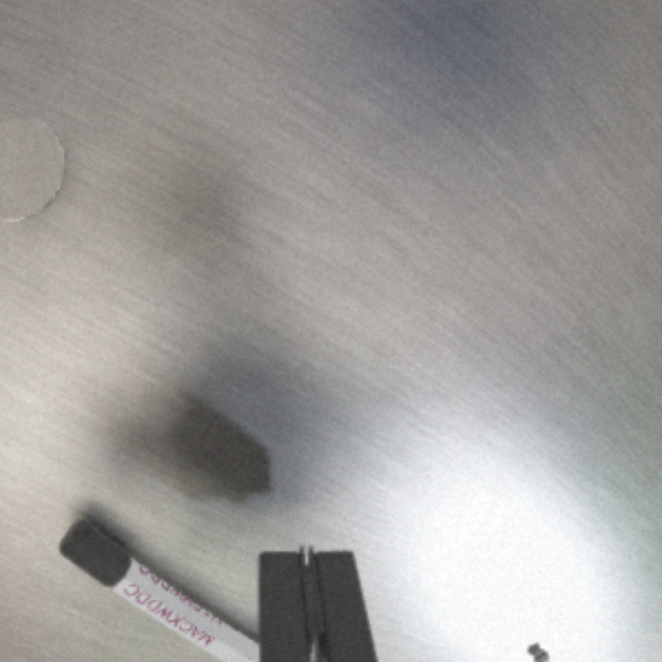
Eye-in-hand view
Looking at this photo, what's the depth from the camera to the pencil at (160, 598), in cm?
9.4 cm.
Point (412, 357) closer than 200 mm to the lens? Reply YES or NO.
YES.
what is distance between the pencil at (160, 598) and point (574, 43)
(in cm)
15.2 cm.
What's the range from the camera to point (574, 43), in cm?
9.9 cm.
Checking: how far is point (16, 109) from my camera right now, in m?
0.077 m.
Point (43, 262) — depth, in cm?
8.4 cm.
